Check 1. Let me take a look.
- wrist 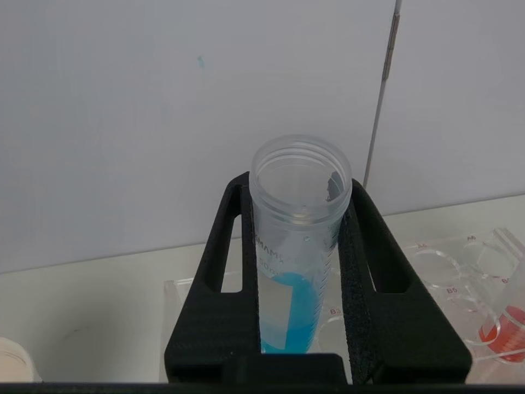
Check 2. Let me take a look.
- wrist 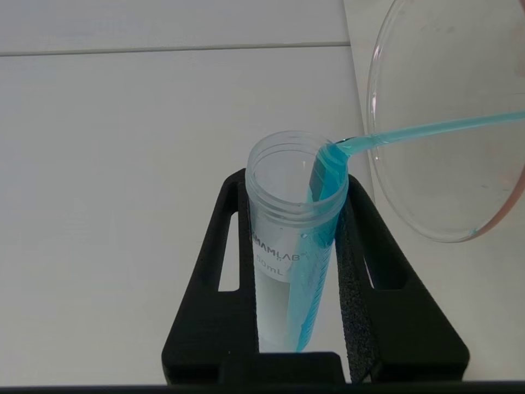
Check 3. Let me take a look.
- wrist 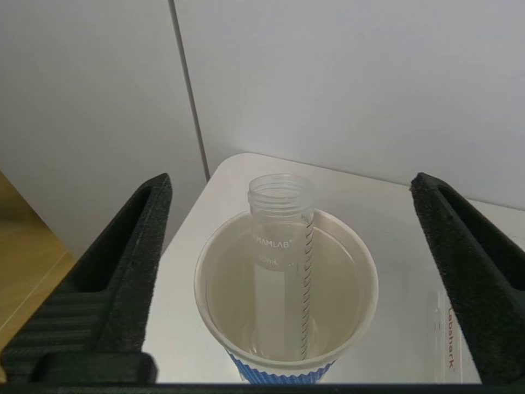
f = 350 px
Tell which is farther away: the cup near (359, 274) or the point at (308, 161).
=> point at (308, 161)
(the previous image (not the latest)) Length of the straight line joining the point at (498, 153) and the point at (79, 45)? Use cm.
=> 39.7
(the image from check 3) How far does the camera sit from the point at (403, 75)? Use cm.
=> 24.1
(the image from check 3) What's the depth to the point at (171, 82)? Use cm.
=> 32.5
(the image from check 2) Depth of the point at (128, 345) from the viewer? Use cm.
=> 33.6
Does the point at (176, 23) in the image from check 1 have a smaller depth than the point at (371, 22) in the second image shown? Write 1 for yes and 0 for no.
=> 1
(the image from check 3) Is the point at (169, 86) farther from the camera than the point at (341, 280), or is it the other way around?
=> point at (169, 86)
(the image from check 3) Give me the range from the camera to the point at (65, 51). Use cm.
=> 35.5
